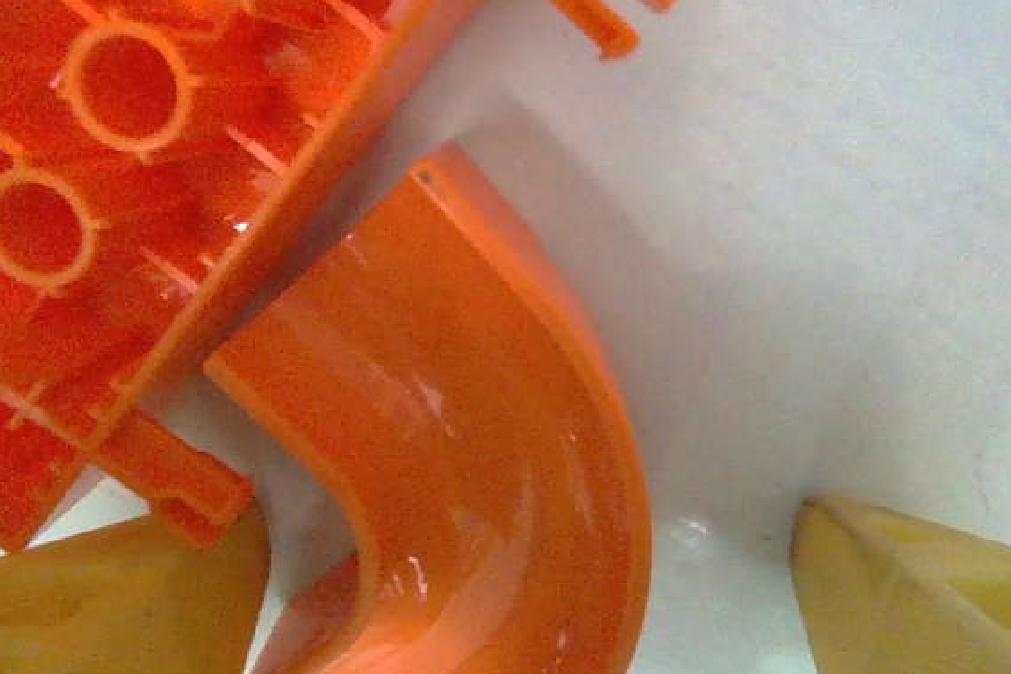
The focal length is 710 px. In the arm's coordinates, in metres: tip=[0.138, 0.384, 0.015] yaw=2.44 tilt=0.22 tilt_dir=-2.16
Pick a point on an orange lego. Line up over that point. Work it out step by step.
Orange lego: pixel (429, 370)
Where the gripper would land: (533, 533)
Gap right in the picture ≈ -0.012 m
Gap up in the picture ≈ 0.027 m
Picture right, in the arm's axes = (cos(yaw), sin(yaw)) = (cos(2.44), sin(2.44)) = (-0.764, 0.645)
Picture up, in the arm's axes = (-sin(yaw), cos(yaw)) = (-0.645, -0.764)
Move = gap right · picture right + gap up · picture up = -0.012 · (-0.764, 0.645) + 0.027 · (-0.645, -0.764) = (-0.008, -0.028) m
Goal = tip + move = (0.138, 0.384) + (-0.008, -0.028) = (0.130, 0.356) m
Distance to move = √((-0.008)² + (-0.028)²) = 0.029 m
Already lined up (within 0.02 m)? 0.029 ≥ 0.02, so no
